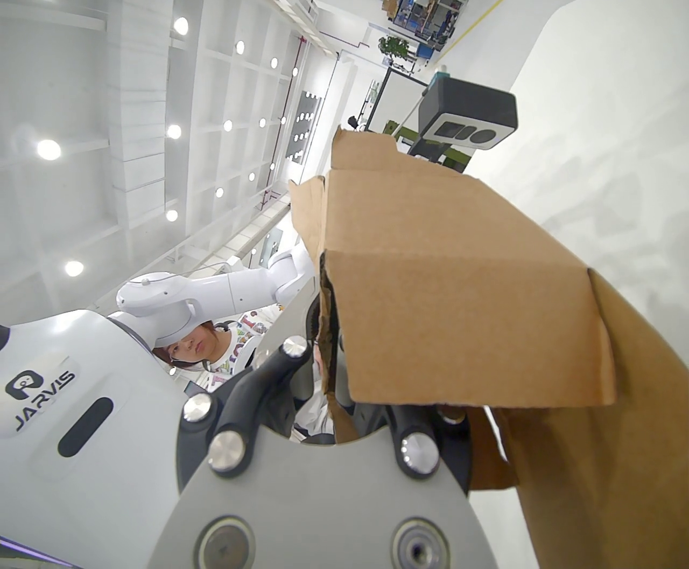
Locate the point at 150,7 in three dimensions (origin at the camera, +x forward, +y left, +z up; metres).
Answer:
(2.989, 2.493, 3.459)

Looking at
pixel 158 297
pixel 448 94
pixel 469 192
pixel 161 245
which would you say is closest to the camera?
pixel 469 192

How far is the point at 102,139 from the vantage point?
3.359 m

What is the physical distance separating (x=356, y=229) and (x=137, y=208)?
5.398 meters

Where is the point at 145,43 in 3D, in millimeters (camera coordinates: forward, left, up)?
(3186, 2657, 3098)

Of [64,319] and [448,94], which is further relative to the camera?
[64,319]

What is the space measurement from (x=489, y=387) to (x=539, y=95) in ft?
1.513

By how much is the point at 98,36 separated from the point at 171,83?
4.163 feet

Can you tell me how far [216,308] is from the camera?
1.624 feet

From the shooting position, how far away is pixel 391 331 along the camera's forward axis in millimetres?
66

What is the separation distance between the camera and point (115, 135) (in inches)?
137.37

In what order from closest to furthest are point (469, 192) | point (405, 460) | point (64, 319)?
point (405, 460), point (469, 192), point (64, 319)

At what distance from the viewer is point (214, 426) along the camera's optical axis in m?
0.064

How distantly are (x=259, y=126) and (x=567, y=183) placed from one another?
22.358ft

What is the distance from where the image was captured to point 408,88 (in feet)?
4.173

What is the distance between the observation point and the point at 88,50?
2.717 metres

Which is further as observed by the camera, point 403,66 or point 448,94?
point 403,66

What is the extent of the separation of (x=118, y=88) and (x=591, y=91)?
16.228 feet

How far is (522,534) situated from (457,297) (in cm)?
24.2

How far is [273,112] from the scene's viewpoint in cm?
602.1

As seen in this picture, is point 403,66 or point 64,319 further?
point 403,66

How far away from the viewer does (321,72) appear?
222.60 inches

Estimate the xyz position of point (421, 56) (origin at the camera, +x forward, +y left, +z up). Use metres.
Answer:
(3.778, -1.258, 3.294)
